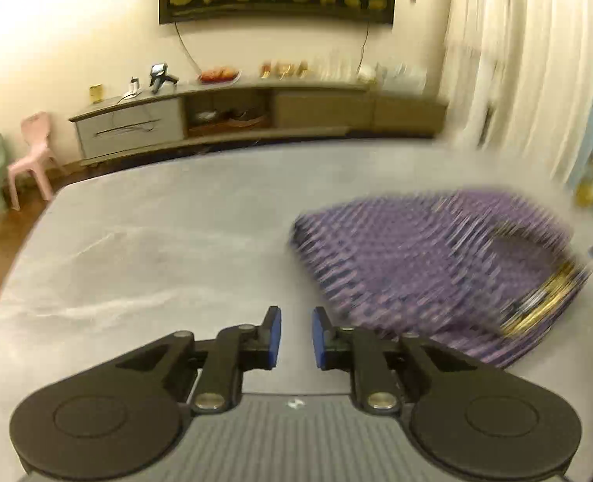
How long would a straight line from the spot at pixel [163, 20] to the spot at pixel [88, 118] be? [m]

Roughly 0.71m

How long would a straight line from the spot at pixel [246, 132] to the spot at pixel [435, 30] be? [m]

Roughly 1.70m

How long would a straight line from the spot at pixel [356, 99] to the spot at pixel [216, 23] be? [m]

Roughly 0.99m

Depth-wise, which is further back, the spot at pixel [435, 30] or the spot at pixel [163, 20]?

The spot at pixel [435, 30]

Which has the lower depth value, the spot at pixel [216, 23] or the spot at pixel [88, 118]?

The spot at pixel [88, 118]

